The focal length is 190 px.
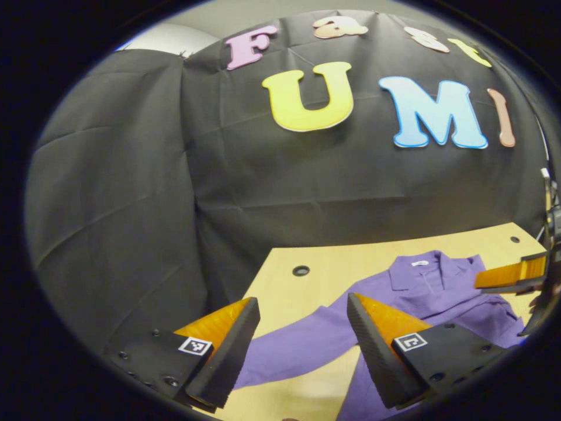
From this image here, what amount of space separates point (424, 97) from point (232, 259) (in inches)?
49.03

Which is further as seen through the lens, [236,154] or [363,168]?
[236,154]

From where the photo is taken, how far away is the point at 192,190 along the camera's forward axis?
2.987 ft

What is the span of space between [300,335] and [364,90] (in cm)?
86.2

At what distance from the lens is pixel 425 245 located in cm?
52.5

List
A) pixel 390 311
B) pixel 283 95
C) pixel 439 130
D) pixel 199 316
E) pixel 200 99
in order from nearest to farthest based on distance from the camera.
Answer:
pixel 390 311
pixel 439 130
pixel 283 95
pixel 200 99
pixel 199 316

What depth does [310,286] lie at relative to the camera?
50.8 cm

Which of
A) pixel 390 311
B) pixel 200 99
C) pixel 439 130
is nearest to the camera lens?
pixel 390 311

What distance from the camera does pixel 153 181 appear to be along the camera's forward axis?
67.3 centimetres

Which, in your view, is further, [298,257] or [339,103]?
[298,257]

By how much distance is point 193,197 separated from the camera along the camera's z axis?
91.8cm

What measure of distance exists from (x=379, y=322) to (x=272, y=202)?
0.70 meters

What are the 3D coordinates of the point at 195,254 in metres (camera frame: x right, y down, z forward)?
(-0.456, 0.256, 0.895)

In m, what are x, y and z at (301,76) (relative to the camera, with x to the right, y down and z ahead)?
(0.059, -0.585, 0.540)

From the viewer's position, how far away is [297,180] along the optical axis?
2.272 ft

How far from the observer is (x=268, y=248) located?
0.87 meters

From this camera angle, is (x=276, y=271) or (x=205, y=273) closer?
(x=276, y=271)

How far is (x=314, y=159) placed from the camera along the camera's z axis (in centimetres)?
64.0

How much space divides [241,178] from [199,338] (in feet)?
2.46

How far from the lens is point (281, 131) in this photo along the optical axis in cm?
64.1

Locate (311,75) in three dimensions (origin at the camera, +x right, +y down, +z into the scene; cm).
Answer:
(9.6, -59.1, 52.9)

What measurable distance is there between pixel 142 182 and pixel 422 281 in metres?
1.07

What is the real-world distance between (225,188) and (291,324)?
26.68 inches
